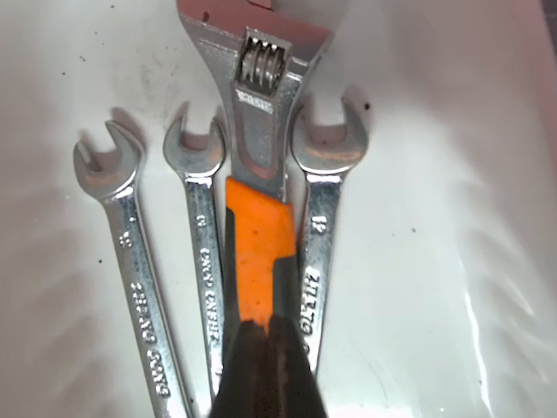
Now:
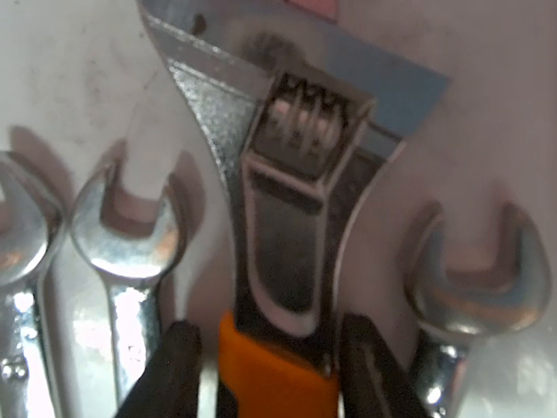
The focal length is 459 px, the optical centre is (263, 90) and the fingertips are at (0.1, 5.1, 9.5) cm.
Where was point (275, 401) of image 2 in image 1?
[253, 211]
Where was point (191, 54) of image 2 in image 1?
[204, 33]
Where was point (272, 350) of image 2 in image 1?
[253, 189]
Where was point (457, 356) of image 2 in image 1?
[337, 192]
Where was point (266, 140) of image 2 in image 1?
[243, 75]
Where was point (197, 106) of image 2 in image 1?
[211, 61]
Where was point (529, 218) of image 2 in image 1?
[373, 104]
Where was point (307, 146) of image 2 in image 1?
[263, 75]
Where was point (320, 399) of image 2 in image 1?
[279, 212]
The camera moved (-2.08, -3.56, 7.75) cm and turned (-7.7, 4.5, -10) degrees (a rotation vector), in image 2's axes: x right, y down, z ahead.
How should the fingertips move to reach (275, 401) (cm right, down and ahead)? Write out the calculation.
Match in image 1: (253, 211)
Lens distortion: small
Without the rotation = (253, 211) rotated by (7.7, -4.5, 10) degrees = (202, 141)
Disparity in y = 141 - 401 = -260 px
Pixels from centre = 141 - 90 = 51 px
Depth = (focal length * move down - pixels from centre * move ahead) / disparity = (459 * (-3.56) - 51 * 7.75) / (-260) = (-1634.04 - 395.25) / (-260) = -2029.29 / (-260) = 7.8 cm
Right of the camera: about 0.2 cm
Down from the camera: about 4.9 cm
Offset = (right, down, depth) - fingertips = (0.2, 4.9, 7.8) - (0.1, 5.1, 9.5) = (0.1, -0.2, -1.7) cm
Between the fingers? yes
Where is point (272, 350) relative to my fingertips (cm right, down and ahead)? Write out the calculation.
Match in image 1: (253, 189)
Lens distortion: small
Without the rotation = (253, 189) rotated by (7.7, -4.5, 10) degrees = (206, 120)
Disparity in y = 120 - 350 = -230 px
Pixels from centre = 120 - 90 = 30 px
Depth = (focal length * move down - pixels from centre * move ahead) / disparity = (459 * (-3.56) - 30 * 7.75) / (-230) = (-1634.04 - 232.5) / (-230) = -1866.54 / (-230) = 8.1 cm
Right of the camera: about 0.1 cm
Down from the camera: about 4.3 cm
Offset = (right, down, depth) - fingertips = (0.1, 4.3, 8.1) - (0.1, 5.1, 9.5) = (0.0, -0.8, -1.4) cm
Between the fingers? maybe
